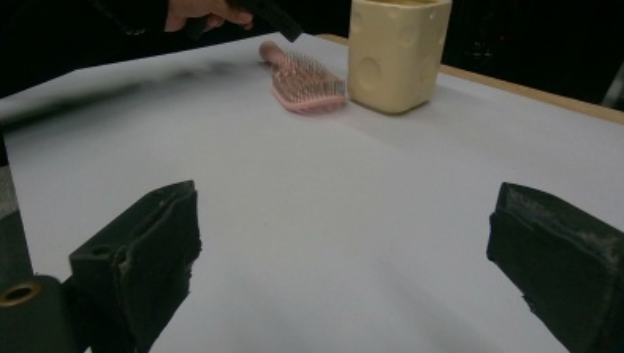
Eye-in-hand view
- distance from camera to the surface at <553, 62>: 153 cm
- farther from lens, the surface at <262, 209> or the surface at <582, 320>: the surface at <262, 209>
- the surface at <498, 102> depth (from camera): 41 cm
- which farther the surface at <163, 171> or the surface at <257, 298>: the surface at <163, 171>
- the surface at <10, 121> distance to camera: 38 cm
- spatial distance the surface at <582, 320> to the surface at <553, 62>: 186 cm
